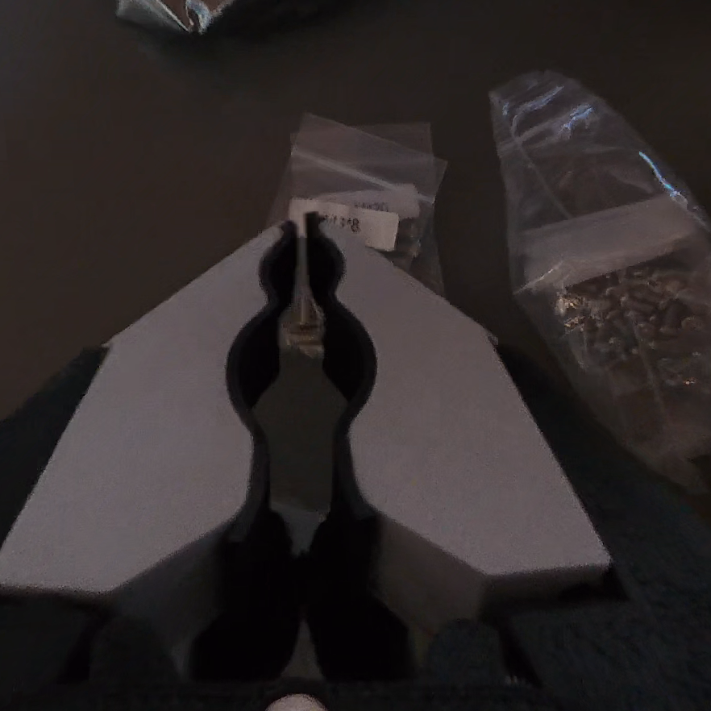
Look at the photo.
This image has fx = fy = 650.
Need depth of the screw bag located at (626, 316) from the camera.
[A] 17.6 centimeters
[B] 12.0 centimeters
A
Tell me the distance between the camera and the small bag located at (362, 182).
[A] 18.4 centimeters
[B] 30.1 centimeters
A
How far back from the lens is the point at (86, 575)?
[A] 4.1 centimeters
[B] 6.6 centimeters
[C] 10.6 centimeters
B
